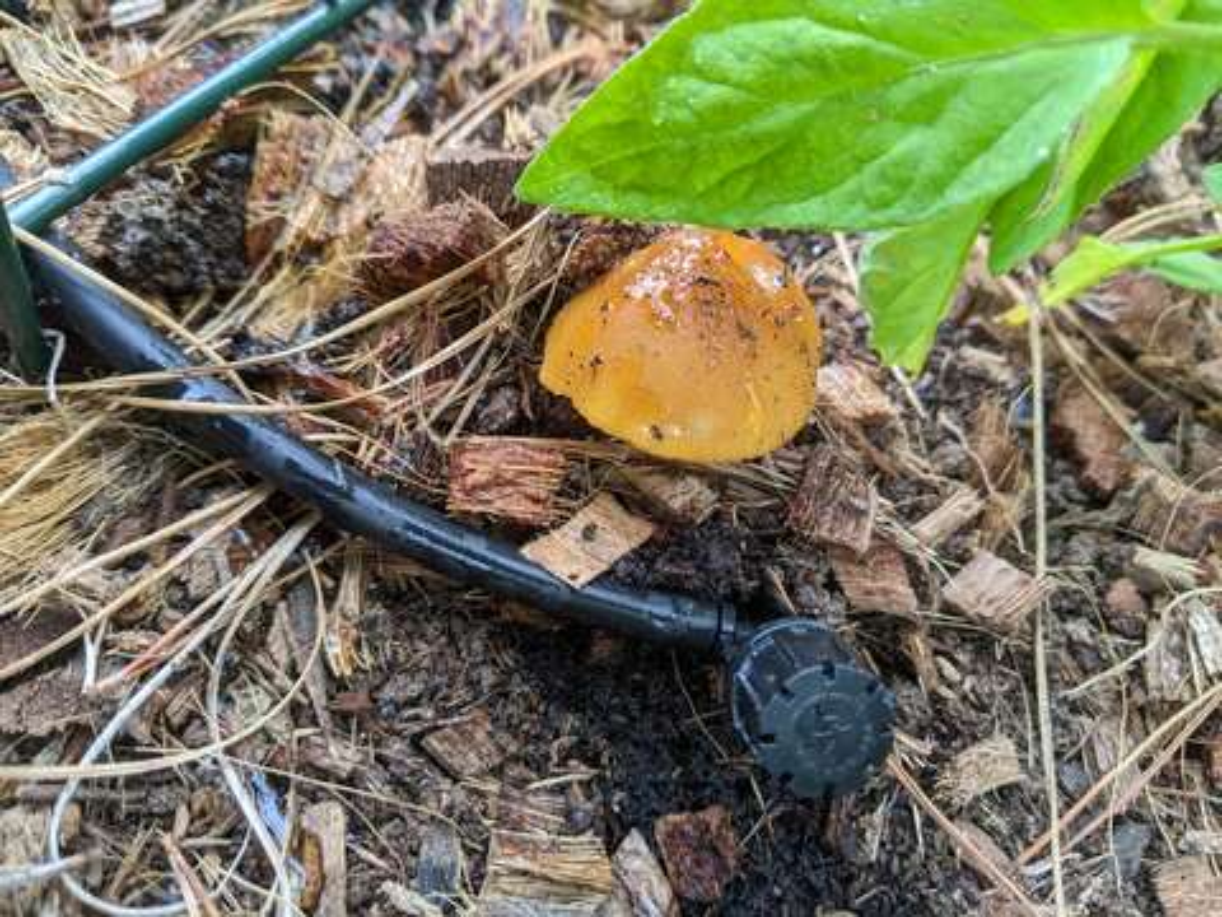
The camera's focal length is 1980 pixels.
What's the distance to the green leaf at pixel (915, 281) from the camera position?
The estimated depth of the green leaf at pixel (915, 281) from the camera is 22.3 cm.

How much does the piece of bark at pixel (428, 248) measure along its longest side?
From one end to the other, the piece of bark at pixel (428, 248) is roughly 1.7 cm.

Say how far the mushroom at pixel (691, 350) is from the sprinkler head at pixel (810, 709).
The sprinkler head at pixel (810, 709) lies at a distance from the mushroom at pixel (691, 350) of about 4.2 cm.

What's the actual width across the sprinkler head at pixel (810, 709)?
The sprinkler head at pixel (810, 709) is approximately 2.0 cm in width.

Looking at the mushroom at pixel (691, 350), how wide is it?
A grasp on the mushroom at pixel (691, 350) requires a jaw opening of about 3.1 cm.

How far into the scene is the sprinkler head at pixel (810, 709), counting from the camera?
The range from the camera to the sprinkler head at pixel (810, 709) is 21.9 cm.

